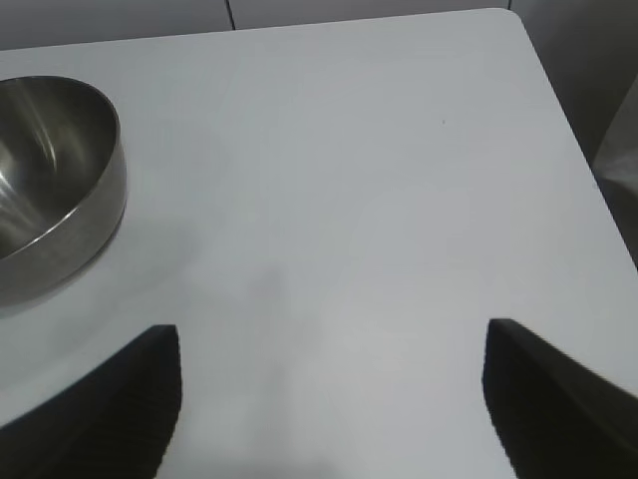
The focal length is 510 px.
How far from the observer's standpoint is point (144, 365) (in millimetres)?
99

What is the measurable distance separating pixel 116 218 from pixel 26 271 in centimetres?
8.5

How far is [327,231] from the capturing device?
0.434 metres

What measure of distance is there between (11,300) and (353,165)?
0.302 metres

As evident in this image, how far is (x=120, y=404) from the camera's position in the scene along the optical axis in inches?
3.54

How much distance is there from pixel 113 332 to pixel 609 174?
19.56 inches

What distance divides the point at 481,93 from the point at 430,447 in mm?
376

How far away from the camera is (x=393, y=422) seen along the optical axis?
328 millimetres

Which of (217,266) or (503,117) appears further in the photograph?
(503,117)

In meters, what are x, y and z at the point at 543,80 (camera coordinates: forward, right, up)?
(0.562, 0.241, 0.161)

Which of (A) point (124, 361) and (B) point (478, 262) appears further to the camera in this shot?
(B) point (478, 262)

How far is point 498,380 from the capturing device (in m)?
0.112

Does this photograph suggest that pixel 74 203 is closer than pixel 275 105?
Yes

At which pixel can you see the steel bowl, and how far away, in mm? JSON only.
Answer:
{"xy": [55, 180], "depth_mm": 483}

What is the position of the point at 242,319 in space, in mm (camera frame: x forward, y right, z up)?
(380, -59, -68)

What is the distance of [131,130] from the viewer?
1.735 ft

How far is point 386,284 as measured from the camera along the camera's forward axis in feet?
1.303

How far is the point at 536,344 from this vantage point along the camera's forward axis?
0.103 m
